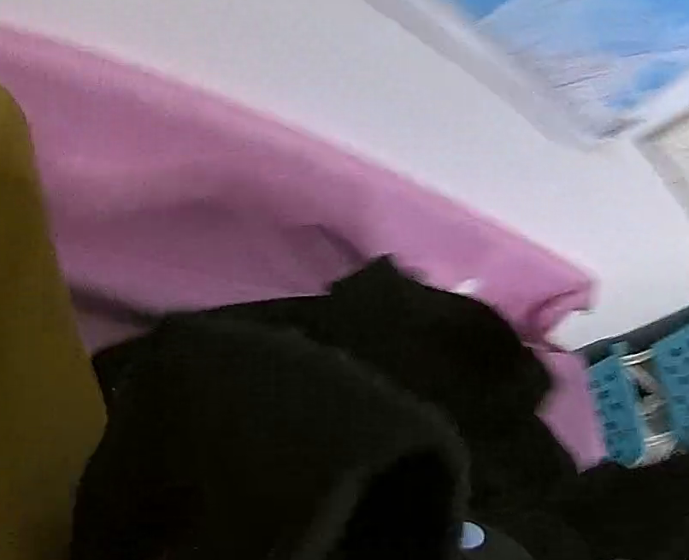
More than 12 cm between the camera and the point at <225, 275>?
yes
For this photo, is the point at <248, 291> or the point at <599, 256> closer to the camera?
the point at <248, 291>
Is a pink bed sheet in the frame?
yes
